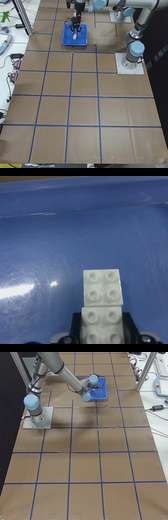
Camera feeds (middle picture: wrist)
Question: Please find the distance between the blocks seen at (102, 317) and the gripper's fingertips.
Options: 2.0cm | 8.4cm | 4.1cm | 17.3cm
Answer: 2.0cm

